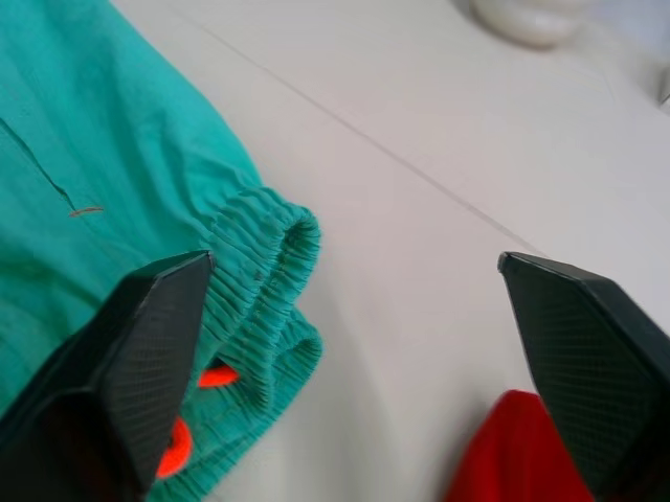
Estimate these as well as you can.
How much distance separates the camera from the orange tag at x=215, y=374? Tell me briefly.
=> About 11.5 cm.
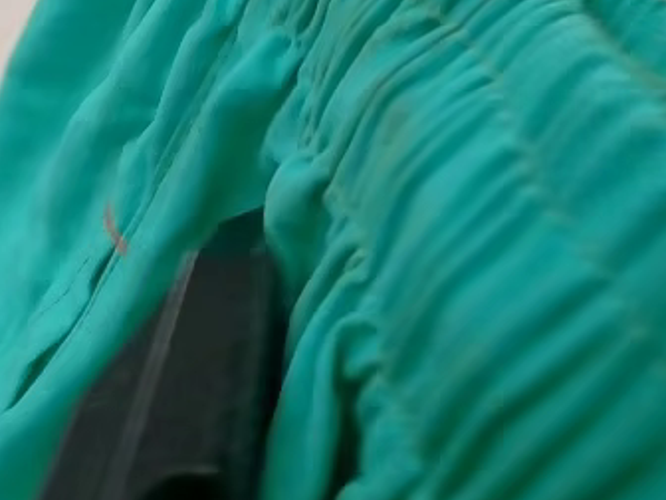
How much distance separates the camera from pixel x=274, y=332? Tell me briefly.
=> About 6.7 cm.
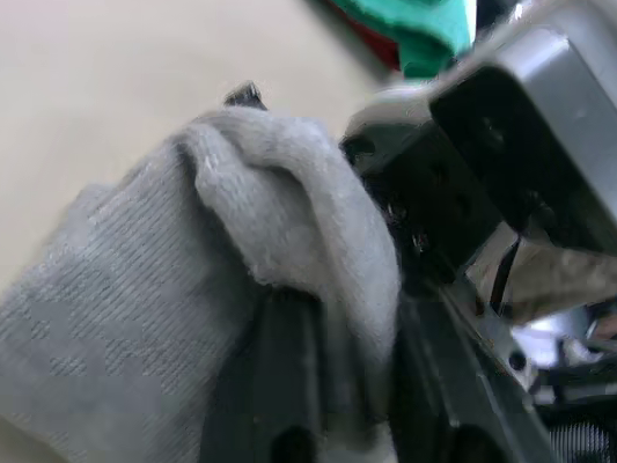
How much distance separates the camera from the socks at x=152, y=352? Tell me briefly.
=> About 8.1 cm.
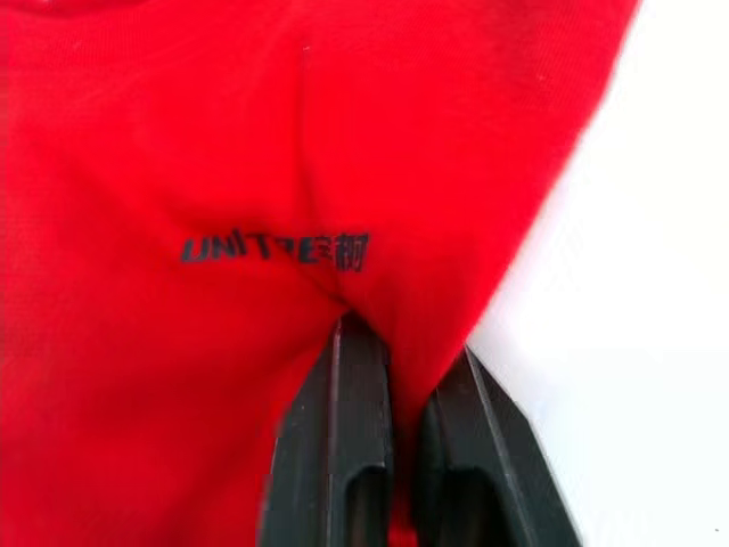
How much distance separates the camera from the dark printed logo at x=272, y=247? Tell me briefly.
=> About 8.8 cm.
